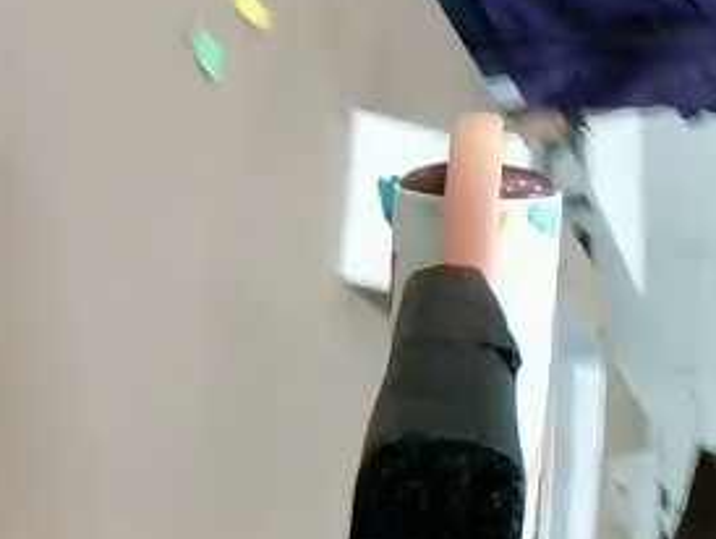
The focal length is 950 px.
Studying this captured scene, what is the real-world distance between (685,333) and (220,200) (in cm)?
392.2

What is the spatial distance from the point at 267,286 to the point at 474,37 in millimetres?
573

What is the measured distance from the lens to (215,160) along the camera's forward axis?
16.62 inches

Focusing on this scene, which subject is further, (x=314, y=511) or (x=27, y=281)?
(x=314, y=511)

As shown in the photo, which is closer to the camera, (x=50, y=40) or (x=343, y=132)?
(x=50, y=40)

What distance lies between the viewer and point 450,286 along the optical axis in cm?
13.7

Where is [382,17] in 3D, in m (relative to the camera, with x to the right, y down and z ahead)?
(0.016, -0.166, 0.610)

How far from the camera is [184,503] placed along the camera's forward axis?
386 millimetres

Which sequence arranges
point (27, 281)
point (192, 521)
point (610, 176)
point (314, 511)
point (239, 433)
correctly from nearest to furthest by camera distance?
point (27, 281)
point (192, 521)
point (239, 433)
point (314, 511)
point (610, 176)

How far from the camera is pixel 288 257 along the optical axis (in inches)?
18.83

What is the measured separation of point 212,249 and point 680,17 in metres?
0.624

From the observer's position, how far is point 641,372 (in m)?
4.067

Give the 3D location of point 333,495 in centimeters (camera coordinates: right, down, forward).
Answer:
(-1.4, 12.4, 51.2)

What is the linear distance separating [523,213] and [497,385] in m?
0.082

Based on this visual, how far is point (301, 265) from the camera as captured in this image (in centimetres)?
49.4

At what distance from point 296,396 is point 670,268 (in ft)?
12.953

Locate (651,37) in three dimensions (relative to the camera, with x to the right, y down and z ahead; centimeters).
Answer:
(28.7, -23.1, 88.7)

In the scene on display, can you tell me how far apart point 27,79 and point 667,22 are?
2.345ft

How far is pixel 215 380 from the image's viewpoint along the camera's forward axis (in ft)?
1.355

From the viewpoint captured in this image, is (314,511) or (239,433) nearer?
(239,433)

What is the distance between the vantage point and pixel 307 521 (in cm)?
48.6

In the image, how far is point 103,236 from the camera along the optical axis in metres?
0.348

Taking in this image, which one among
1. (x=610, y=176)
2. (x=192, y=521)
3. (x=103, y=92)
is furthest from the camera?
(x=610, y=176)
